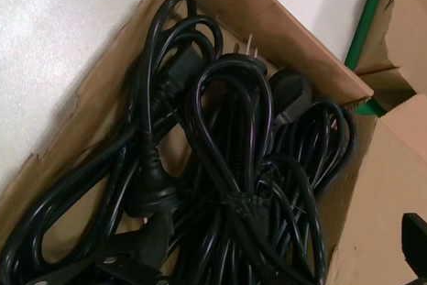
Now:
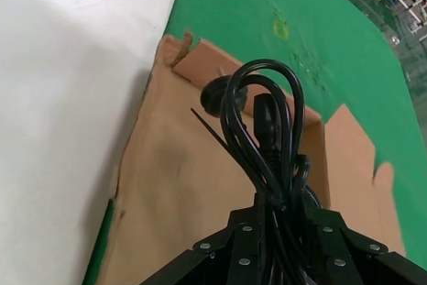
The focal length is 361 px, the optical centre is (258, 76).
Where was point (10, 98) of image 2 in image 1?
out of view
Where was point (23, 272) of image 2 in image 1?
[330, 23]
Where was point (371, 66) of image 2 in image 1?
out of view
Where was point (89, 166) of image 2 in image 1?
out of view
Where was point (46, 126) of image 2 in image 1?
out of view
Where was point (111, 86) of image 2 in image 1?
out of view
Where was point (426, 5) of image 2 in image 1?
out of view
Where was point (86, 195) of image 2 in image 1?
out of view
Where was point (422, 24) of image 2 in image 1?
out of view
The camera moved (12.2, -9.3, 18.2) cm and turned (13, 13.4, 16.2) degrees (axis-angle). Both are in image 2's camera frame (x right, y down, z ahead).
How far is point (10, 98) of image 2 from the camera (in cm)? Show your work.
Same point in image 1: out of view, so can't triangulate
Depth ≈ 25.7 cm
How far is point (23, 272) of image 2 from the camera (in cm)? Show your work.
Same point in image 1: (330, 23)
Lens distortion: small
With the camera's turn undone = (330, 23) rotated by (-13, -13.4, -16.2) degrees = (239, 99)
Shift in x = 239 - 23 = 216 px
Pixels from centre = 239 - 258 = -19 px
Depth = (focal length * move right - pixels from centre * move ahead) / shift = (361 * 12.2 - (-19) * 18.2) / 216 = (4404.2 - (-345.8)) / 216 = 4750 / 216 = 22.0 cm
